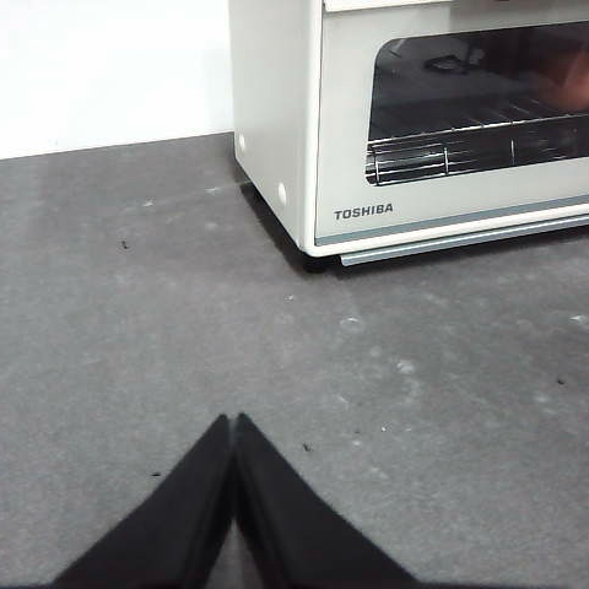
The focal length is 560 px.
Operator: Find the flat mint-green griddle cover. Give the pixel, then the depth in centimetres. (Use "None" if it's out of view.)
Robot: None
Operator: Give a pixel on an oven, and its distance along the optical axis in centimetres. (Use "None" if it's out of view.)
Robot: (280,123), 38 cm
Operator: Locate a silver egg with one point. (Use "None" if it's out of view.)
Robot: None
